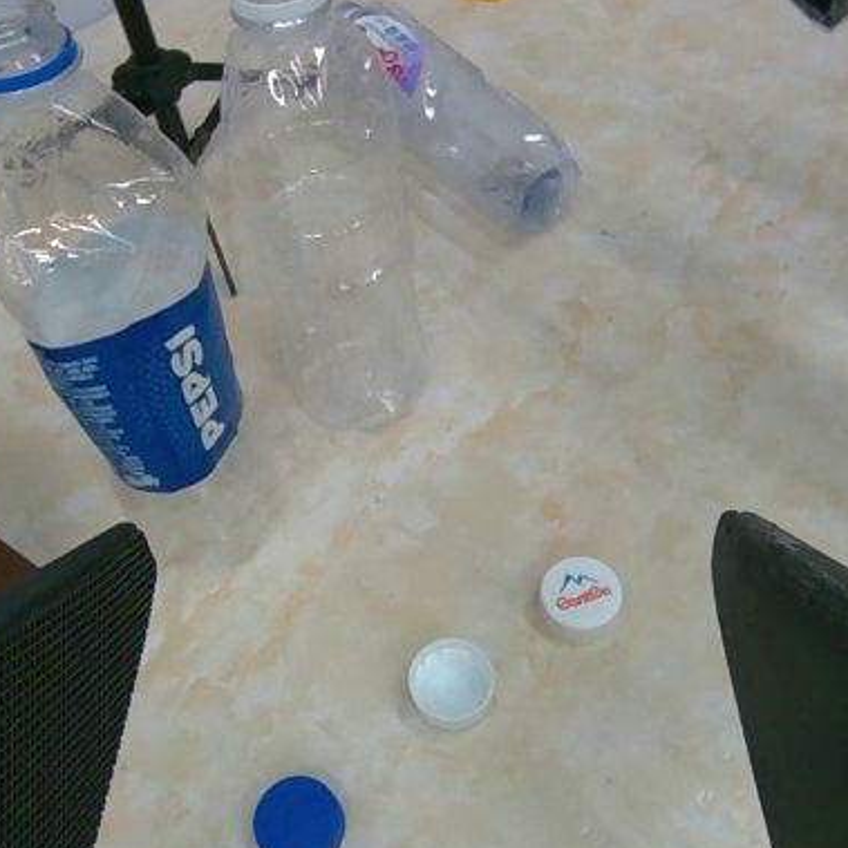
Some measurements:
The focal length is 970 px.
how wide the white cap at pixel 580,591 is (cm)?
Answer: Approx. 3.0 centimetres.
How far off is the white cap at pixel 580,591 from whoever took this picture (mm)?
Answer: Approx. 367 millimetres.
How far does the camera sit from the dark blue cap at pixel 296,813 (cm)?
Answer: Approx. 32.7 centimetres.
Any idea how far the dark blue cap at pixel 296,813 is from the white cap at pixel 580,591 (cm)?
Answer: Approx. 12.9 centimetres.
